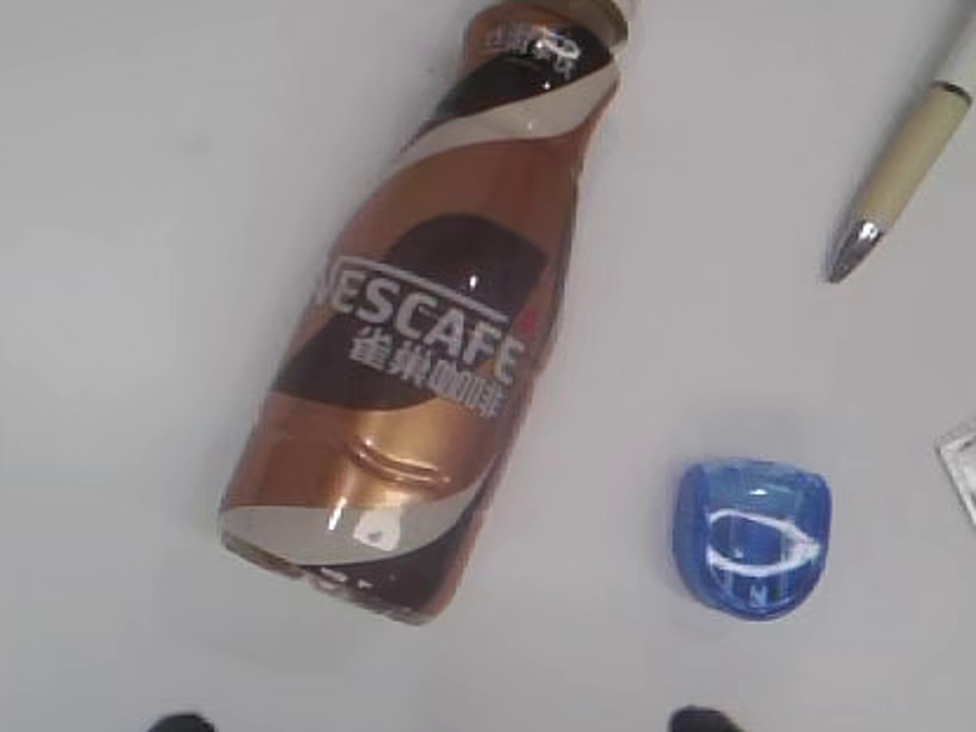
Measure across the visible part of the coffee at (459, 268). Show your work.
Physical span ≈ 5.1 cm
Edges: (347, 223), (561, 309)
Span in the image = sqrt((561 - 347)^2 + (309 - 223)^2) = 231 px
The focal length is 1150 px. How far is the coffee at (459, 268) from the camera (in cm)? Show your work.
Depth = focal length * physical span / span in the image = 1150 * 5.1 / 231 = 25.4 cm
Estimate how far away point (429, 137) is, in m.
0.259
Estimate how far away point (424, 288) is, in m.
0.243
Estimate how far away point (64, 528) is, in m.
0.292
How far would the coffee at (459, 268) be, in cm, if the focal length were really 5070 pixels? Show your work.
Depth = focal length * physical span / span in the image = 5070 * 5.1 / 231 = 111.9 cm
